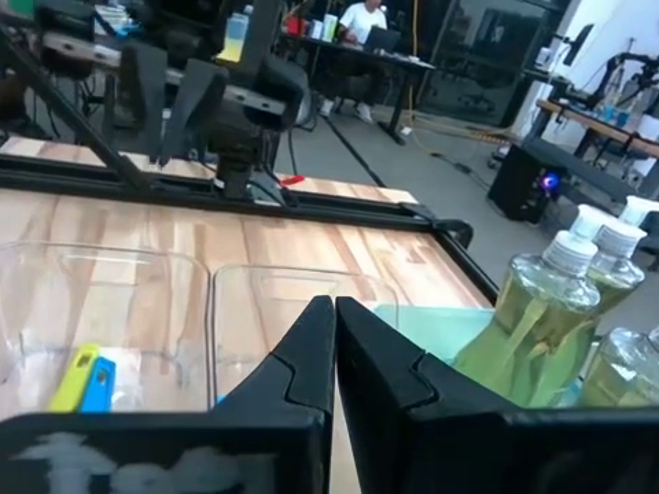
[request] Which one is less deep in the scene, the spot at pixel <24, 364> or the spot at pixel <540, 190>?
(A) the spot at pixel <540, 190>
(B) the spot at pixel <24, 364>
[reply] (B) the spot at pixel <24, 364>
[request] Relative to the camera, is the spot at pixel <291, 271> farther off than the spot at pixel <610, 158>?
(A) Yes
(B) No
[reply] (B) No
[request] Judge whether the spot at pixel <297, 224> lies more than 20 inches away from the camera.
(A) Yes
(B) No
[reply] (A) Yes
